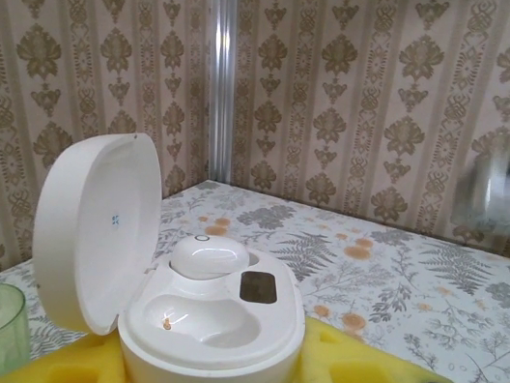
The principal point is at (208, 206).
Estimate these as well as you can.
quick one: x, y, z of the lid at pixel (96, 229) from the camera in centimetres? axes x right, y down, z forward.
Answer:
(-2.4, 0.5, 8.1)
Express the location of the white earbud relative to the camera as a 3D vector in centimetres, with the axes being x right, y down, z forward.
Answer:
(-0.2, 1.3, 9.4)
